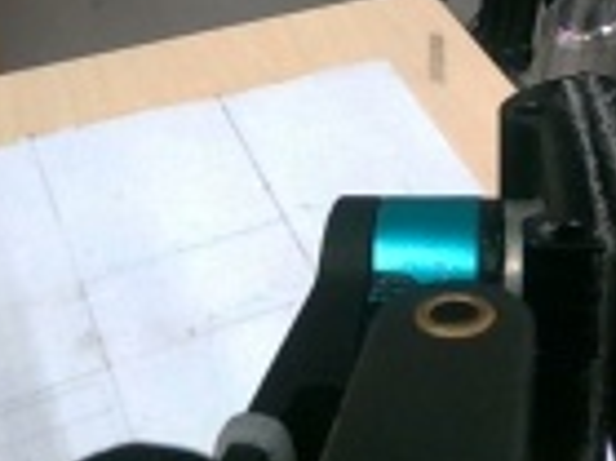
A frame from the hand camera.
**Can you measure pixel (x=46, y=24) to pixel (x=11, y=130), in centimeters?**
116.9 cm

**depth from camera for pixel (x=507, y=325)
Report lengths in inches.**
That's 2.7 in.

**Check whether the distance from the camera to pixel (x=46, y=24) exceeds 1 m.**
yes

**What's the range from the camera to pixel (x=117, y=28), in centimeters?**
It's about 179.5 cm away.

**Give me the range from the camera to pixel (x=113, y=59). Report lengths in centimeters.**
Pixel (x=113, y=59) sits about 76.1 cm away.

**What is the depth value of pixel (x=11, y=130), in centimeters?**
It's roughly 70.7 cm from the lens.

